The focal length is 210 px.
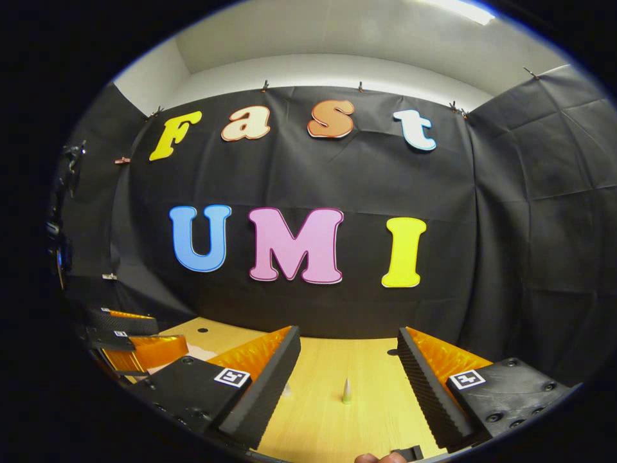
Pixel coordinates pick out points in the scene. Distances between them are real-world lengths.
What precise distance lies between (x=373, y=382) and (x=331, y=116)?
3.825ft

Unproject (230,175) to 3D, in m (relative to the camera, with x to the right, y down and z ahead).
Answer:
(-0.337, -0.263, 0.792)

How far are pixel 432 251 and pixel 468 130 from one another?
0.856m

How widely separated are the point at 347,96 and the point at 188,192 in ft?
2.921

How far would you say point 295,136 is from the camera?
0.782 m

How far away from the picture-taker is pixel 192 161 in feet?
2.596

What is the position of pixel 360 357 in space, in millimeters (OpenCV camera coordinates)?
(168, 534, 616)

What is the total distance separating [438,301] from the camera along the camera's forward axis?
69.3cm

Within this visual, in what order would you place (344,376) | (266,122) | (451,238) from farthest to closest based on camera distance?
(266,122), (451,238), (344,376)

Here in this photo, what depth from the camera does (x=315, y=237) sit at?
2.456ft

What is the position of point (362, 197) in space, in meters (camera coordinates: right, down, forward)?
(0.199, -0.146, 0.746)

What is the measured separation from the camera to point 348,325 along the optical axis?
756 mm

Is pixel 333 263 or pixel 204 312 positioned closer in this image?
pixel 333 263

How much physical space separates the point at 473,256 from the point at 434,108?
92.5 centimetres

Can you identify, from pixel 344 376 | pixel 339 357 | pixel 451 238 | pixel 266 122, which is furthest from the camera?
pixel 266 122

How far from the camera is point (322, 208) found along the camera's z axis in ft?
2.472

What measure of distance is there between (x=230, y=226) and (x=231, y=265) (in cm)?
17.5

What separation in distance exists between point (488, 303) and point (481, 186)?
625 mm

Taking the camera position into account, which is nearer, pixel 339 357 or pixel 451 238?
pixel 339 357

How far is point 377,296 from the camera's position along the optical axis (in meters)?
0.726

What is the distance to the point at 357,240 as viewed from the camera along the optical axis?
0.736 metres

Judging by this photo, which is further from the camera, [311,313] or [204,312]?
[204,312]

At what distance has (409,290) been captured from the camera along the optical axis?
710mm
